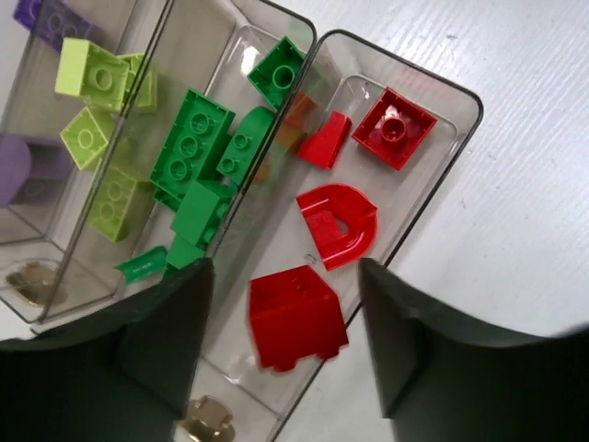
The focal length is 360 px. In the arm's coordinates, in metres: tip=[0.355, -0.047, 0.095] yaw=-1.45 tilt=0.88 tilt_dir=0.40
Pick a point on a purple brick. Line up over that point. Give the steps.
Purple brick: at (35, 165)
Where the gripper would land: (320, 248)
Error right in the image ~ -0.213 m
Error up in the image ~ 0.056 m
Image right, in the arm's axes = (cos(yaw), sin(yaw)) = (cos(-1.45), sin(-1.45)) = (0.121, -0.993)
Image up, in the arm's axes = (-sin(yaw), cos(yaw)) = (0.993, 0.121)
Move = error right * image right + error up * image up = -0.213 * (0.121, -0.993) + 0.056 * (0.993, 0.121) = (0.030, 0.218) m
Goal = tip + move = (0.355, -0.047) + (0.030, 0.218) = (0.385, 0.171) m
Distance to move = sqrt(0.030**2 + 0.218**2) = 0.220 m
Lined up before moving (within 0.02 m)? 0.220 >= 0.02, so no
